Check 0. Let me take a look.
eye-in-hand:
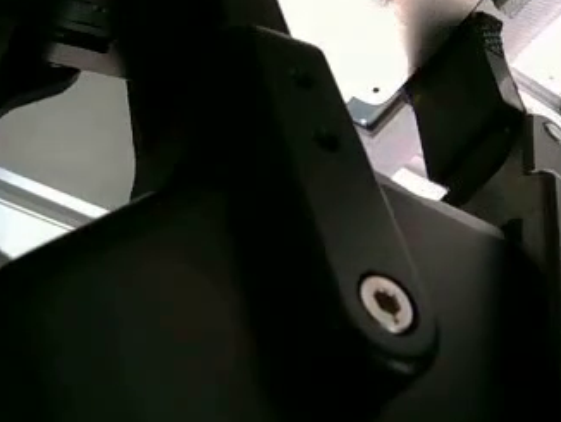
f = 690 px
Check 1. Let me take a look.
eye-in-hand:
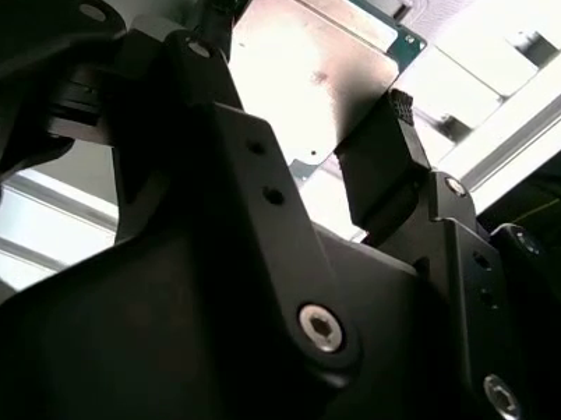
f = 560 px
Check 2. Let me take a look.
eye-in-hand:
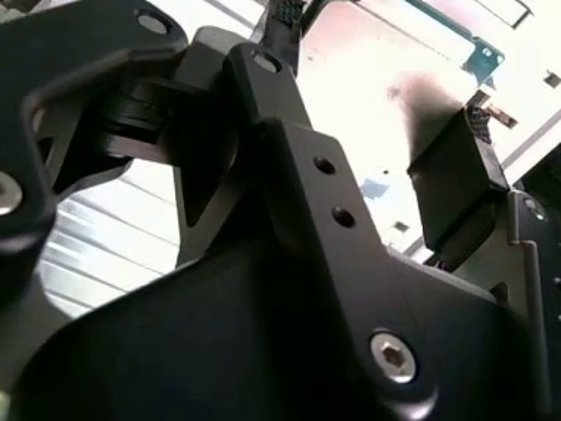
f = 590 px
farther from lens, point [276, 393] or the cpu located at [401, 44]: The cpu located at [401, 44].
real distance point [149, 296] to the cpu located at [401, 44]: 0.095 meters.
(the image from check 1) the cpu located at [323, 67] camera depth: 0.144 meters.
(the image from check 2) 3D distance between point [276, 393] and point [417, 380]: 0.017 meters.
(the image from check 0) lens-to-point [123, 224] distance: 0.074 meters.
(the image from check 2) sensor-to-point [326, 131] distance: 0.152 meters.
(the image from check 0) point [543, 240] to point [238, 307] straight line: 0.049 meters.
